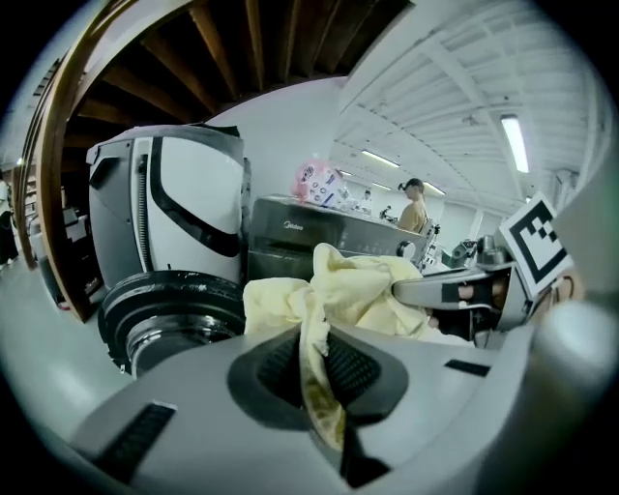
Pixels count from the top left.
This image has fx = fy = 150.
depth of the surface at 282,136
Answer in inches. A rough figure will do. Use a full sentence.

The surface at 282,136 has a depth from the camera of 52 inches.

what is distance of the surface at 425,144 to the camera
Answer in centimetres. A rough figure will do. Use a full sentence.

Looking through the camera, the surface at 425,144 is about 206 centimetres away.

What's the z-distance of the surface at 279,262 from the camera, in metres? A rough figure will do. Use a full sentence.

In this image, the depth of the surface at 279,262 is roughly 0.37 metres.

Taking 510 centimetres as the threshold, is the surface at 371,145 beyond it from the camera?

nope

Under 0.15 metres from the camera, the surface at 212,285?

nope

